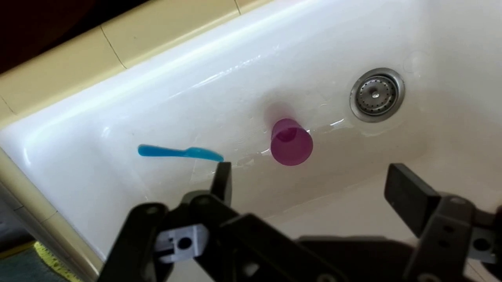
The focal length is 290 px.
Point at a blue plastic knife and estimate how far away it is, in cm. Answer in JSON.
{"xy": [180, 151], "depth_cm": 59.6}
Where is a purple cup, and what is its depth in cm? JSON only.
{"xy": [292, 144], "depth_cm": 57.9}
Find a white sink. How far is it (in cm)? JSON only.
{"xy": [450, 86], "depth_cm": 53.8}
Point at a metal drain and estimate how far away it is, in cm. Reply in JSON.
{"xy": [375, 94], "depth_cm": 58.6}
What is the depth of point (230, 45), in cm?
51.2
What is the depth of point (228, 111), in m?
0.569
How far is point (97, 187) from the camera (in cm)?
53.0
